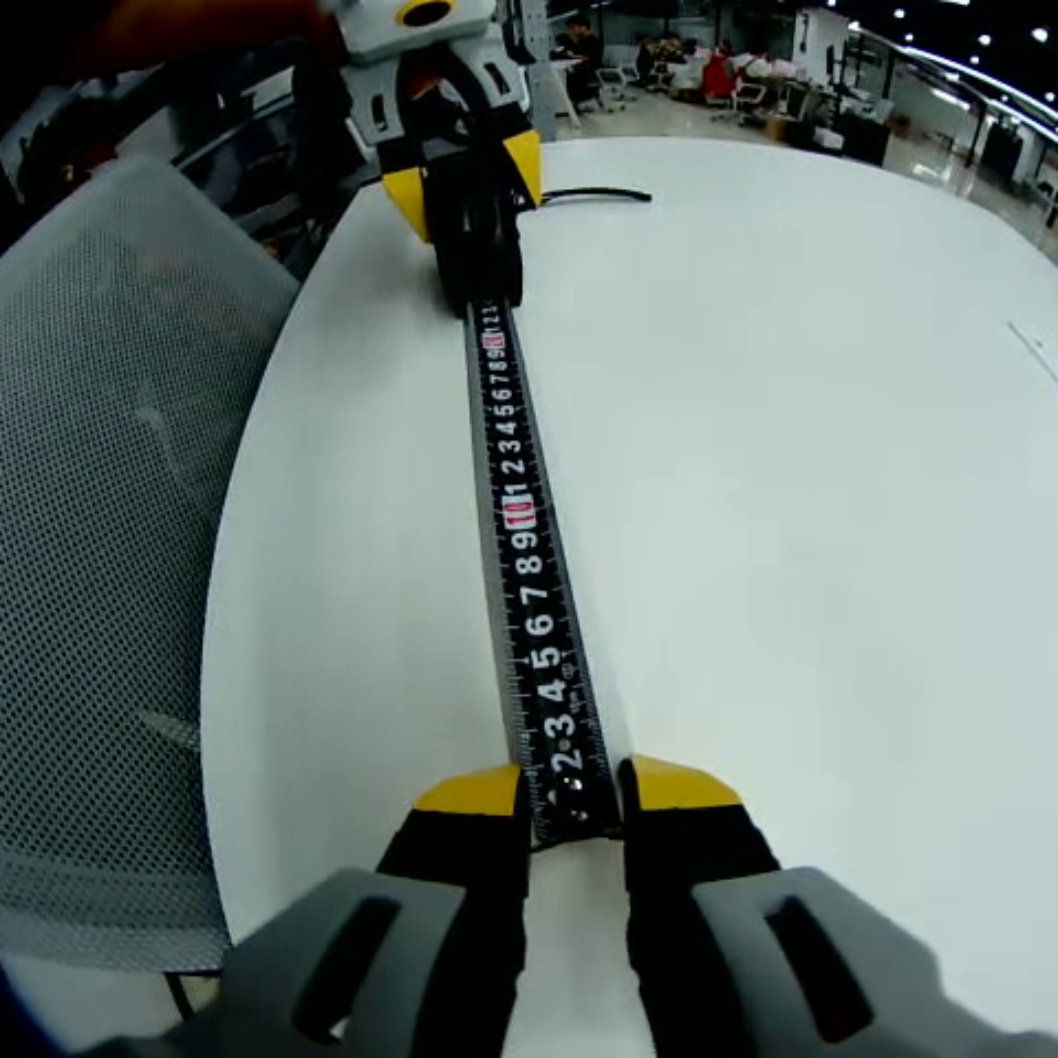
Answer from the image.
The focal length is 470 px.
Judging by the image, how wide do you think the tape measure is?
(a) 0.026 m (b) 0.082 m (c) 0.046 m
(a) 0.026 m
